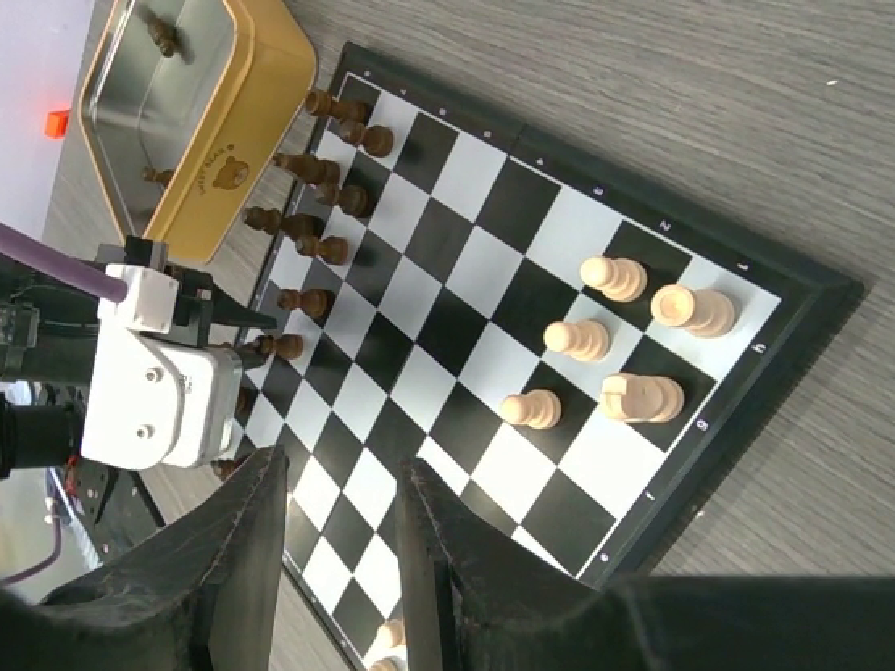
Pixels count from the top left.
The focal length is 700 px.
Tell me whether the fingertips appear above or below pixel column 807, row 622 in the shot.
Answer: above
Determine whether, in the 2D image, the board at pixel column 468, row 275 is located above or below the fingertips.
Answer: above
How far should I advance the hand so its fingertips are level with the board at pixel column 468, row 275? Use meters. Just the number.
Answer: 0.161
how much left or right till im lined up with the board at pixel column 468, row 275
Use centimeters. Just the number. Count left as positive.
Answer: -5.6
